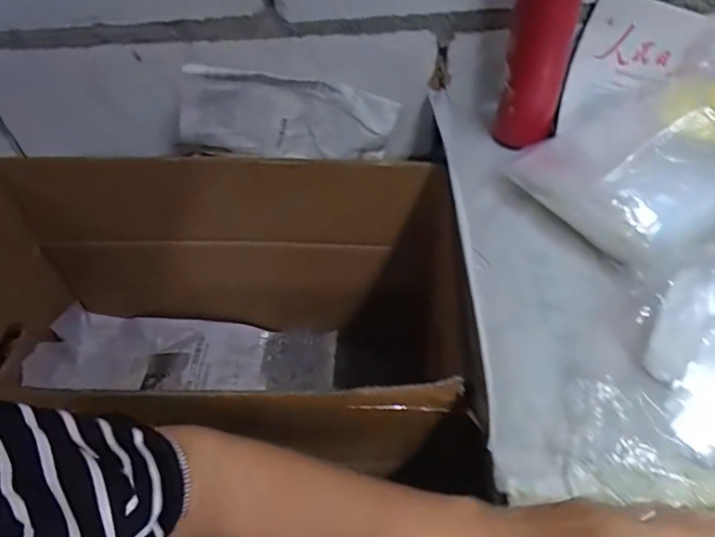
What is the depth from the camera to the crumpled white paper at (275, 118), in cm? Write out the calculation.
Edges: (179, 108), (397, 119)
Actual span parallel to the image plane ≈ 28.2 cm
Span in pixels = √((397 − 179)² + (119 − 108)²) = 218 px
Focal length ≈ 520 px
Distance from the camera = focal length × actual span / span in pixels = 520 × 28.2 / 218 = 67.3 cm
